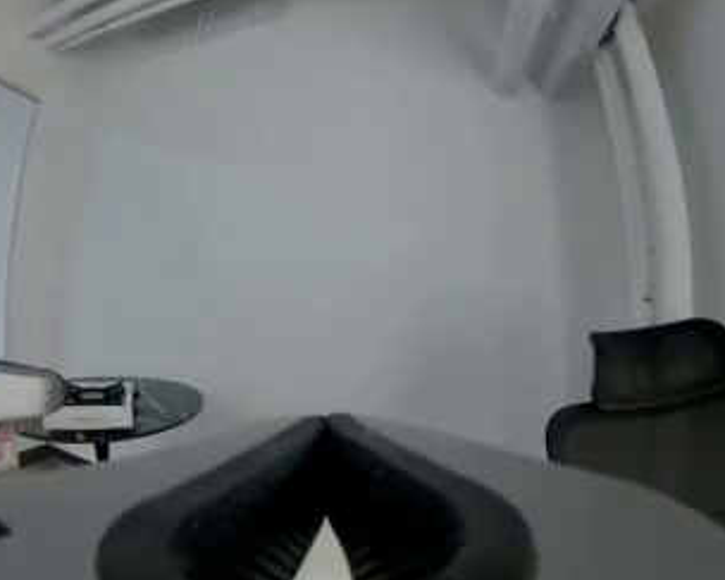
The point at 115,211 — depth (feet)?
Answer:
5.9ft
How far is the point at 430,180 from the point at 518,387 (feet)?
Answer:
3.1ft
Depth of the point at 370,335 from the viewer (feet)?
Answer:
5.1ft
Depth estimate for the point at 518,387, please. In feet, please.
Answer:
4.7ft
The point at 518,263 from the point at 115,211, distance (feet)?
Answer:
7.1ft
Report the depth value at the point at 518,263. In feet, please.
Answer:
4.8ft
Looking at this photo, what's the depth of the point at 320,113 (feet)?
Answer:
5.3ft
